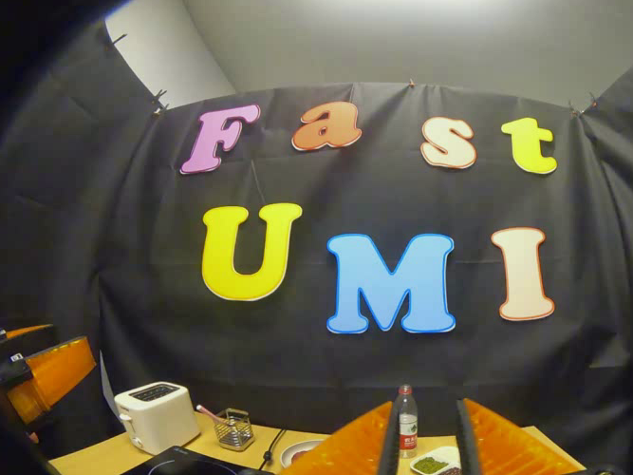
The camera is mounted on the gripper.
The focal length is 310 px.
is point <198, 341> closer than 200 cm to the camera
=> Yes
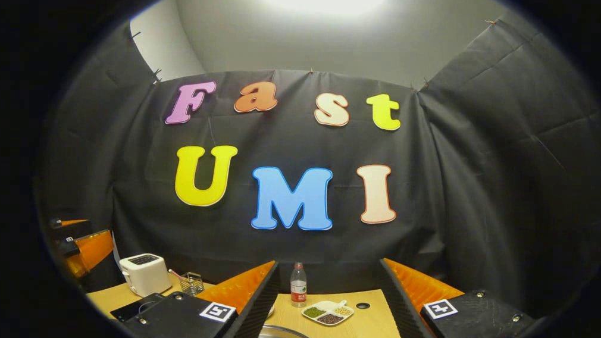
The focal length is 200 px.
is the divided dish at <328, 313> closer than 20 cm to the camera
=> No
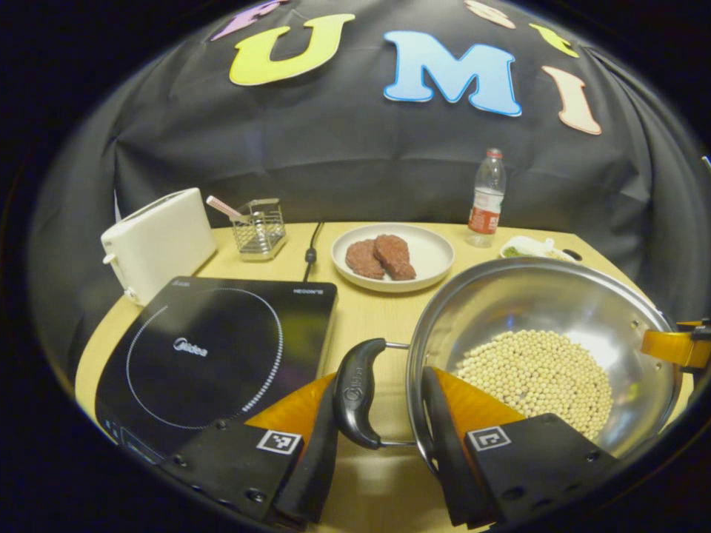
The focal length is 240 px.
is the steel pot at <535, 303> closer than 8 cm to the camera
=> No
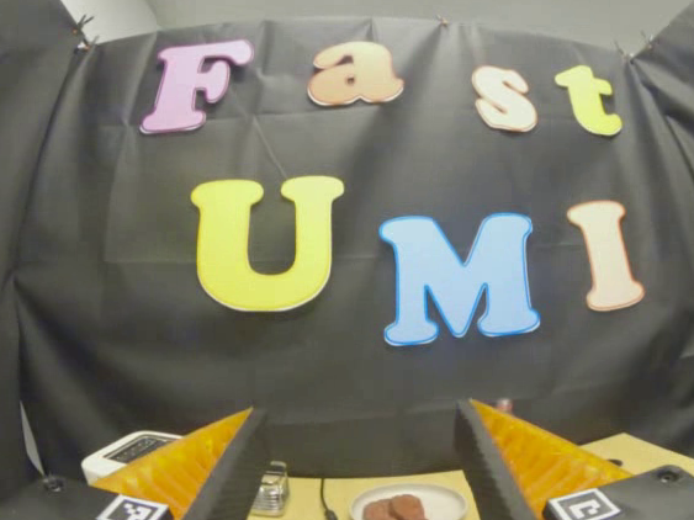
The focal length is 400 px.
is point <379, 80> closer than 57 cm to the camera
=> No
